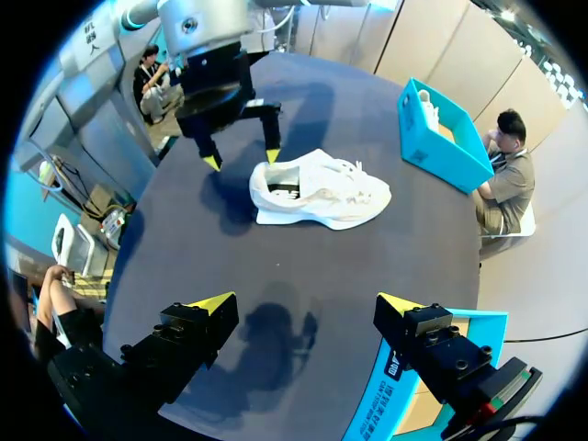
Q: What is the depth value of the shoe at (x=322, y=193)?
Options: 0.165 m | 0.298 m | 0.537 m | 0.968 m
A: 0.298 m
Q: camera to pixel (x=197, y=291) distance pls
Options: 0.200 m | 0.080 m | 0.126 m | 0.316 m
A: 0.316 m
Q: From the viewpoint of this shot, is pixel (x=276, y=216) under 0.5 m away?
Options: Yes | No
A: Yes
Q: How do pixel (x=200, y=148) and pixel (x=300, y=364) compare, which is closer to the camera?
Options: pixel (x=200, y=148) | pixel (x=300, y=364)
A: pixel (x=200, y=148)
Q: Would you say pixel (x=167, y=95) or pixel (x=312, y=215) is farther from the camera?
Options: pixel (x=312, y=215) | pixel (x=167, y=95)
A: pixel (x=167, y=95)
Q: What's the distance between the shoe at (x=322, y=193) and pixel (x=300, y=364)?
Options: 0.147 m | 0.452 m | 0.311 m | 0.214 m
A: 0.311 m
